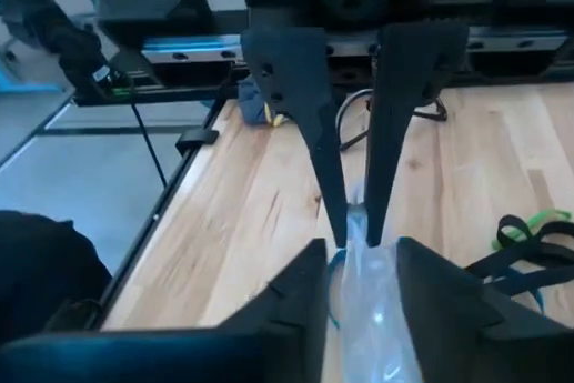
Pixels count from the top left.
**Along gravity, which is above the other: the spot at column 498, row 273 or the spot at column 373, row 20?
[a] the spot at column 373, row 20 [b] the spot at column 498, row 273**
a

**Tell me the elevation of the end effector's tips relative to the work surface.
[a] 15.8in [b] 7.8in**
b

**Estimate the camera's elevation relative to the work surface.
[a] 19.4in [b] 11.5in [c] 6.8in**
b

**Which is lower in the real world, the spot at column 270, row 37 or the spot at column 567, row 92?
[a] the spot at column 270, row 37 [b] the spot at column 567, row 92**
b

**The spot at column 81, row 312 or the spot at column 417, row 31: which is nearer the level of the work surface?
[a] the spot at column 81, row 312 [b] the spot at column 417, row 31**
a

